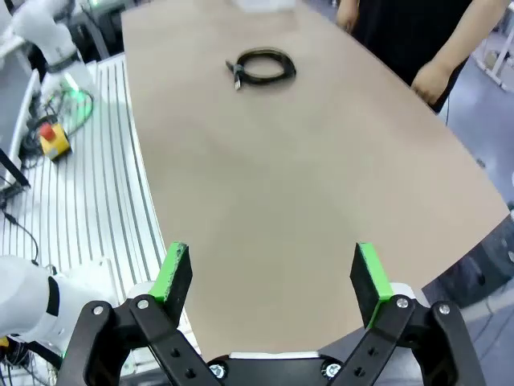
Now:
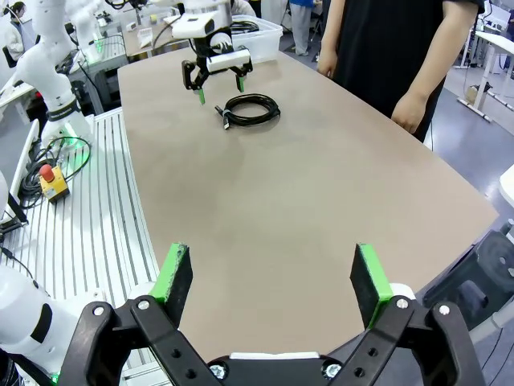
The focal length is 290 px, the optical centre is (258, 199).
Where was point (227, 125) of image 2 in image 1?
[238, 82]
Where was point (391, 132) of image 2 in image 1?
[410, 103]
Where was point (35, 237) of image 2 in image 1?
[38, 201]
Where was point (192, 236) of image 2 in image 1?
[199, 213]
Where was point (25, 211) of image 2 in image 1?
[27, 172]
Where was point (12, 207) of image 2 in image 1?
[12, 172]
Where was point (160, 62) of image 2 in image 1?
[166, 7]
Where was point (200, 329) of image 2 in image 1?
[206, 314]
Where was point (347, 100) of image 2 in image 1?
[368, 63]
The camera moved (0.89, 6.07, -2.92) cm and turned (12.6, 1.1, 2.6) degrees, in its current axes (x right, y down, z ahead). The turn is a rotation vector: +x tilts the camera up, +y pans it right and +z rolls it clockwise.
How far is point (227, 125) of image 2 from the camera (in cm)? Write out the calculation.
Same point in image 1: (238, 82)
Lens distortion: too large to triangulate
Depth ≈ 63.4 cm
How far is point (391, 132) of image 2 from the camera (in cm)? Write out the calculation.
Same point in image 1: (410, 103)
Lens distortion: too large to triangulate
Depth ≈ 61.5 cm
